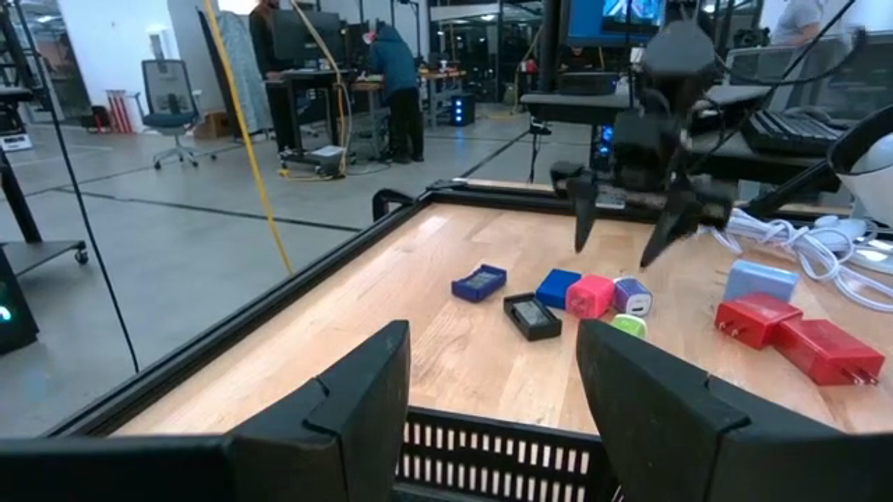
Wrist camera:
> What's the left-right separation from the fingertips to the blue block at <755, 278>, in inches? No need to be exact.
Right 11 inches
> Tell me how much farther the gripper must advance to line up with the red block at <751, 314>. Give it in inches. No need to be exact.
Roughly 11 inches
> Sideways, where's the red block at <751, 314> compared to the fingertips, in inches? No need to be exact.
Right 10 inches
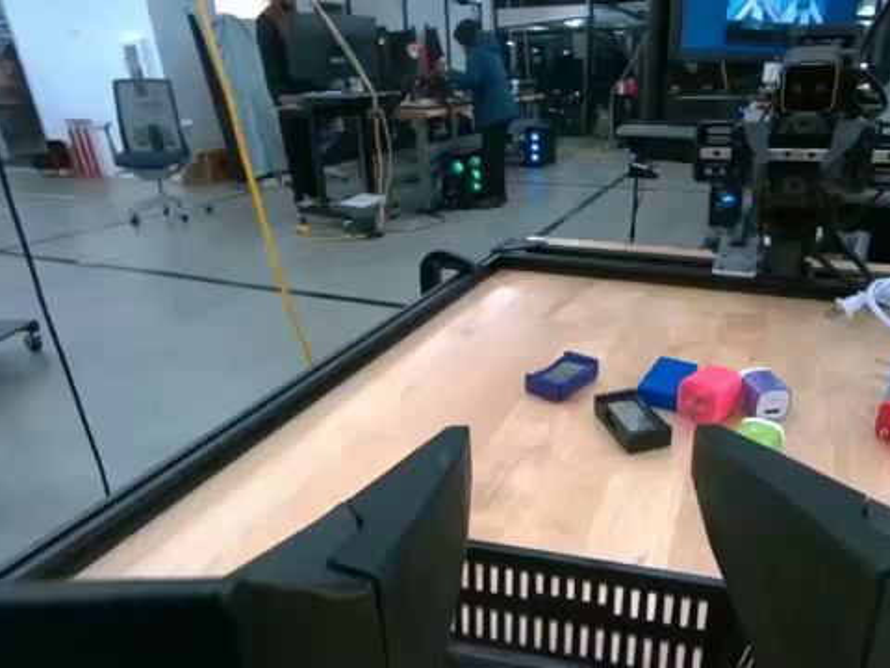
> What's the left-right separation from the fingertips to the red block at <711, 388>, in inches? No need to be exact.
Right 5 inches
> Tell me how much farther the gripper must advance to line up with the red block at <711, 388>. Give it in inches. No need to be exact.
Roughly 12 inches
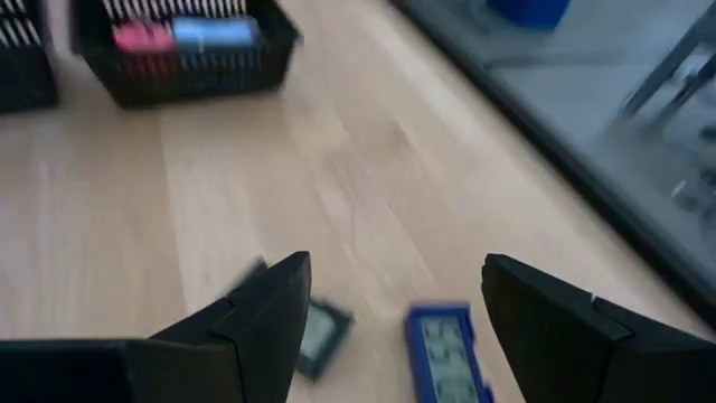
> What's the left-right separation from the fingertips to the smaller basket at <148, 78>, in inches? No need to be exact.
Left 6 inches
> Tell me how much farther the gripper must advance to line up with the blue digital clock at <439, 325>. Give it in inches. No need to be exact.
Roughly 2 inches
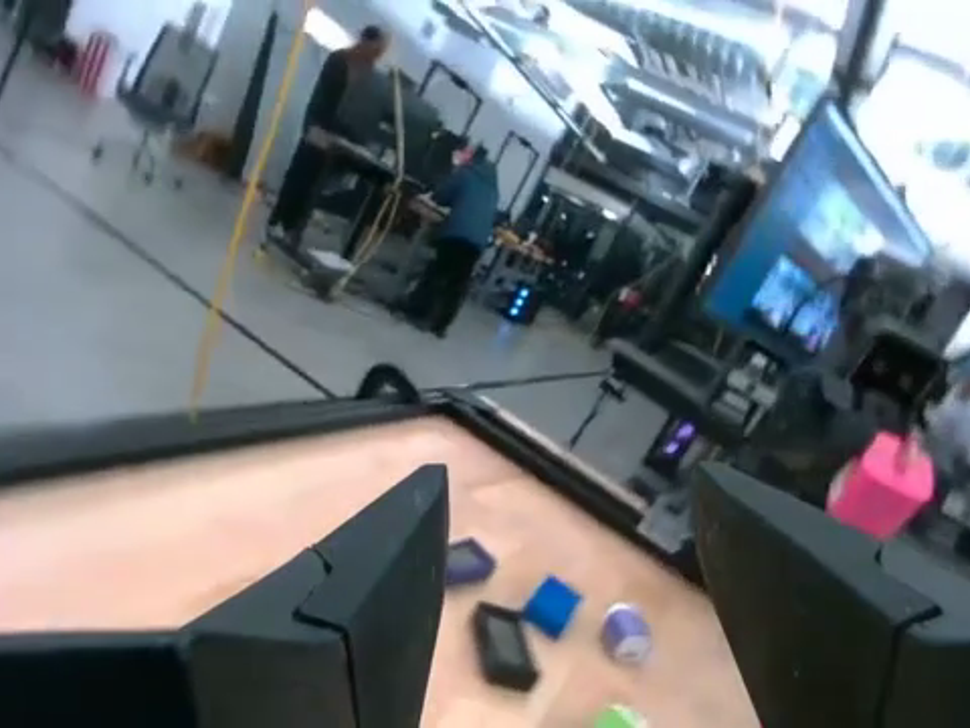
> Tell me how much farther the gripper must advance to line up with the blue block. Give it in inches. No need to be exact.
Roughly 13 inches
